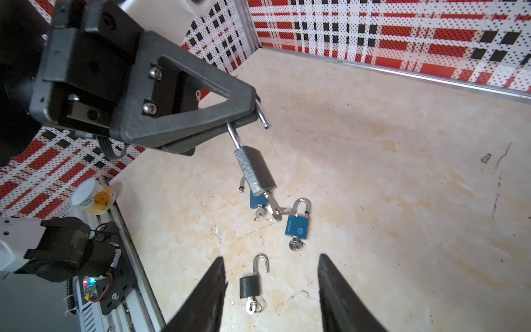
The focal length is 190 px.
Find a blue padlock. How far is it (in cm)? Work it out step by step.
Location: (297, 223)
Endpoints: (295, 237), (302, 197)
Apparent size = sqrt((302 - 295)**2 + (237 - 197)**2) = 41 px
Physical size ~ 7.5 cm
Distance = focal length * physical size / apparent size = 190 * 7.5 / 41 = 34.8 cm
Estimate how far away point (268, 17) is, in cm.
68.0
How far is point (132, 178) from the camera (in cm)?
55.7
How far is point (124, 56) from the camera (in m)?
0.112
